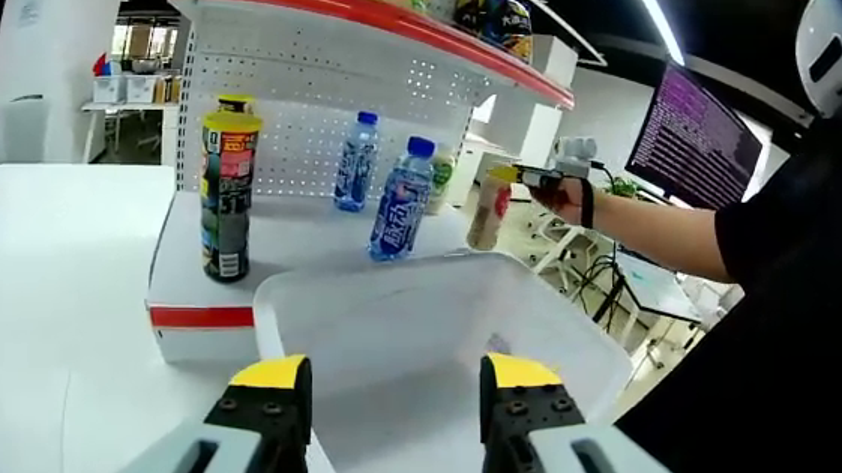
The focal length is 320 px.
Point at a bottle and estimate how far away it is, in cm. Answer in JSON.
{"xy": [402, 206], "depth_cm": 46.6}
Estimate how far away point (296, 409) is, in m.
0.070
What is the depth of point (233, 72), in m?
0.519
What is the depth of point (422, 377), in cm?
48.9
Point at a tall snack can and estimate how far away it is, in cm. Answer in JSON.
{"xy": [228, 134], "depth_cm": 28.5}
